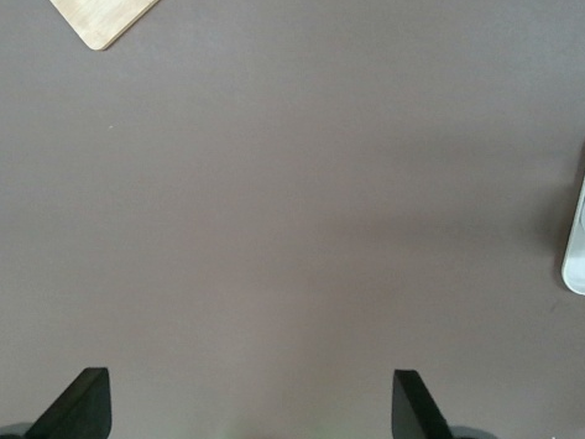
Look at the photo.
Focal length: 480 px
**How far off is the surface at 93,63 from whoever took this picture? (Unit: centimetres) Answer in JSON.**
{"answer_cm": 57.6}

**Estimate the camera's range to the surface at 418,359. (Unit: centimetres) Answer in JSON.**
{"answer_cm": 67.5}

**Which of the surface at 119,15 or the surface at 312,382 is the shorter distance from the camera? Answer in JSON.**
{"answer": "surface at 119,15"}

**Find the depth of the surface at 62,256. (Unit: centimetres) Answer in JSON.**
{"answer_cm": 64.7}

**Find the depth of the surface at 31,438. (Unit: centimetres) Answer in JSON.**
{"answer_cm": 11.5}

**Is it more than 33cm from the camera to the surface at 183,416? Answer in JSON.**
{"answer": true}

